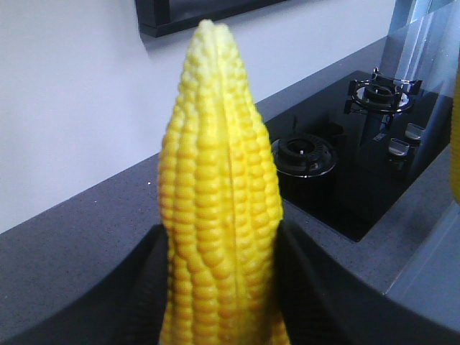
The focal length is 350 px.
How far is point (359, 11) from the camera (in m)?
1.234
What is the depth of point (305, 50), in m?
1.095
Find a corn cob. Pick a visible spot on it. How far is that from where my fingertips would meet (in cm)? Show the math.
Where the fingertips would meet: at (222, 245), depth ≈ 12.0 cm
Corn cob: at (221, 208), depth ≈ 10.2 cm
Ahead = object depth − fingertip depth = 10.2 − 12.0 = -1.8 cm
Right of the fingertips ≈ 0.0 cm
Down from the fingertips ≈ -1.5 cm
Total distance = √(ahead² + right² + down²) = √((-1.8)² + 0.0² + (-1.5)²) = 2.3 cm
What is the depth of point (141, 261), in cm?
9.0
